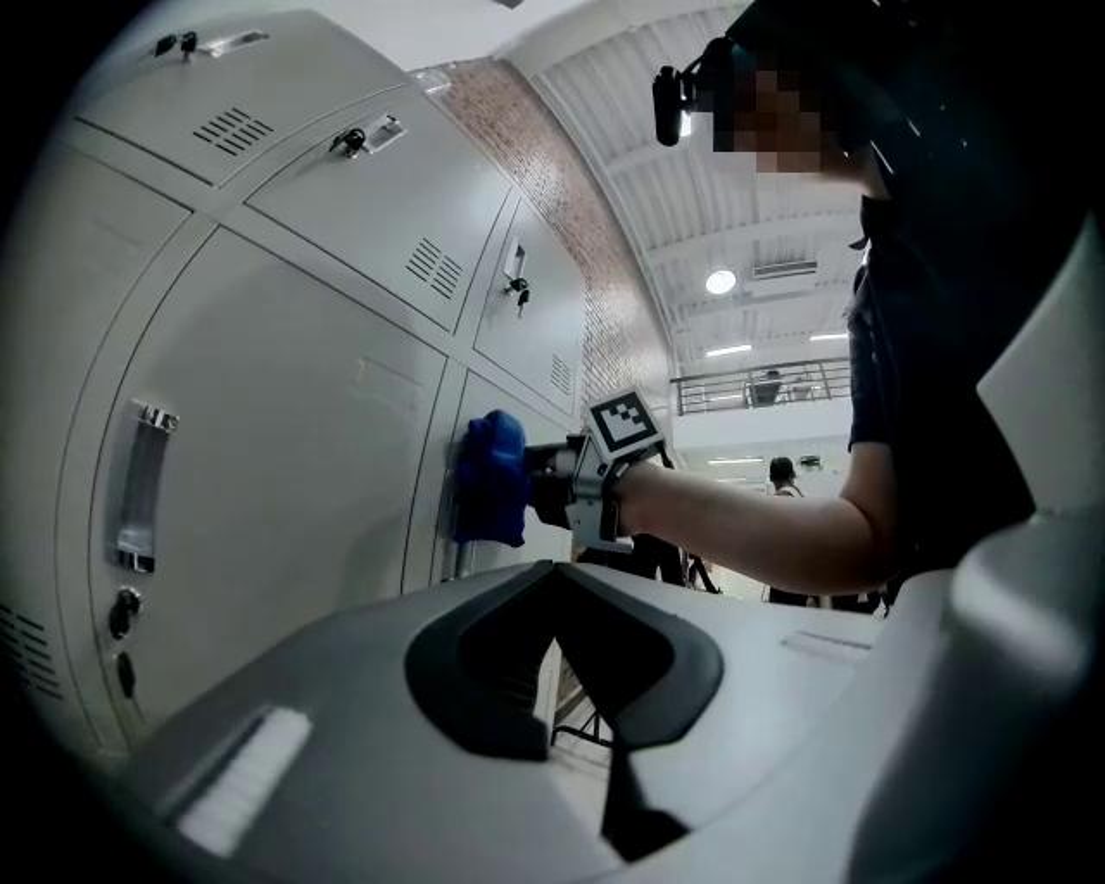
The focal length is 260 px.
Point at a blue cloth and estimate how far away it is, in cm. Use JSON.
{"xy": [492, 477], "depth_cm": 25.5}
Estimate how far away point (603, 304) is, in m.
2.10
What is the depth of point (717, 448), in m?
4.32
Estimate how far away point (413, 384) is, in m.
0.24
